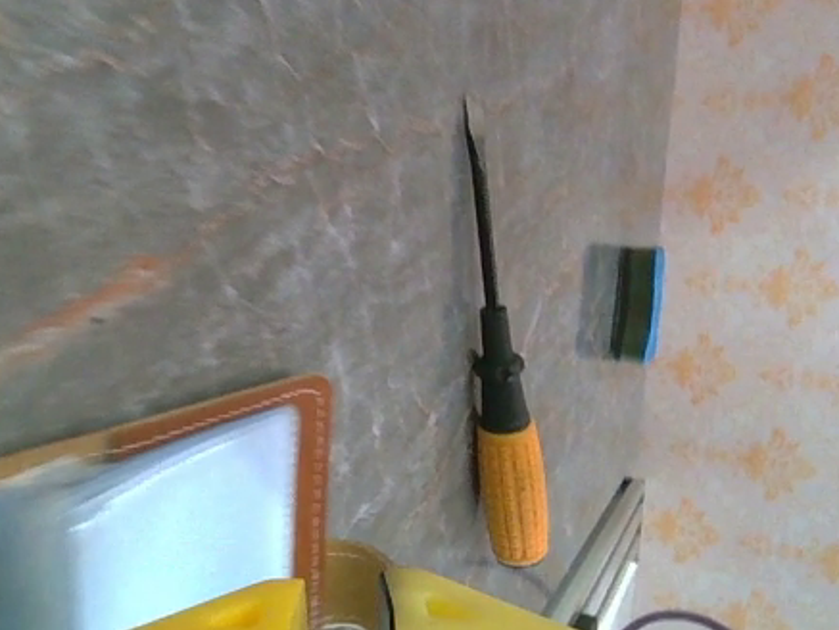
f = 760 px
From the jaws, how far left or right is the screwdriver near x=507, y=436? 5.3 centimeters to the right, more or less.
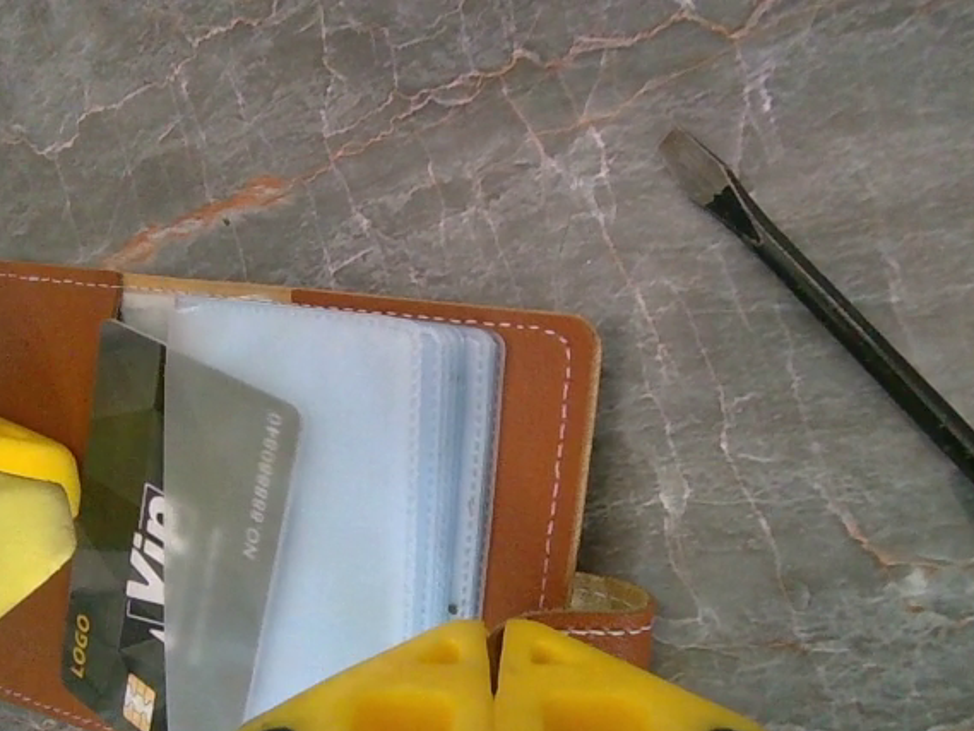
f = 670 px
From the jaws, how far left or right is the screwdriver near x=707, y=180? 3.0 centimeters to the right, more or less.
